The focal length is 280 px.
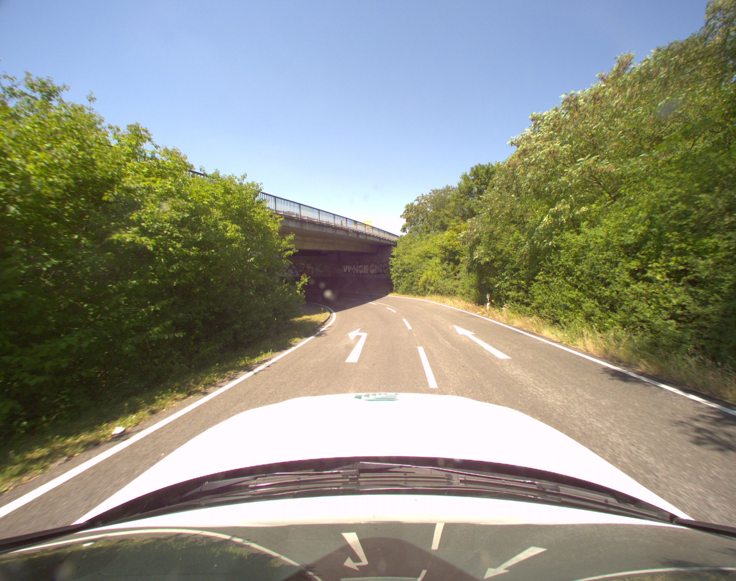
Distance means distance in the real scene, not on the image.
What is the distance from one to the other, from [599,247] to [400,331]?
6.15 m

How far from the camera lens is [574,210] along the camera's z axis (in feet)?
26.5

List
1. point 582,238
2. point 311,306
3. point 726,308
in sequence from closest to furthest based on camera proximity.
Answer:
point 726,308 → point 582,238 → point 311,306

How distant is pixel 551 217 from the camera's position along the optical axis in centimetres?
924

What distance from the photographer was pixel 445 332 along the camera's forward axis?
9337 mm

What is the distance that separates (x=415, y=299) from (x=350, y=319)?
1127cm

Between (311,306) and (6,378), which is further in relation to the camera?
(311,306)

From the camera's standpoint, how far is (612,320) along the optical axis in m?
6.53

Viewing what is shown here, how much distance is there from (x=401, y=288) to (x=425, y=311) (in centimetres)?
1394

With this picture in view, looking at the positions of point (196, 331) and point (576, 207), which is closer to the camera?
point (196, 331)

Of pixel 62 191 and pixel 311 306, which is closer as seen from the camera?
pixel 62 191

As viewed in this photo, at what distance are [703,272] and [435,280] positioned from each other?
19729 mm

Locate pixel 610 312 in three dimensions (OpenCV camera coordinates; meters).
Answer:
(5.78, 0.57, 6.69)

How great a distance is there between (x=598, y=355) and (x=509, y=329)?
335cm

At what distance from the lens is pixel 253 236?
8165 mm

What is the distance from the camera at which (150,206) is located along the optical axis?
4563 millimetres

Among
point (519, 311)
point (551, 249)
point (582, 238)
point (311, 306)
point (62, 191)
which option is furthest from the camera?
point (311, 306)

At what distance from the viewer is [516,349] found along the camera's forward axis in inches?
261

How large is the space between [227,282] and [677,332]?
10404mm

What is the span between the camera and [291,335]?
9121 millimetres

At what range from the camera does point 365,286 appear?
37.3 m

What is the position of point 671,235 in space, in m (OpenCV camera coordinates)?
(5.78, -1.03, 5.35)

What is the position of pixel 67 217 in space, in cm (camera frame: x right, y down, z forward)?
(-429, -99, 386)
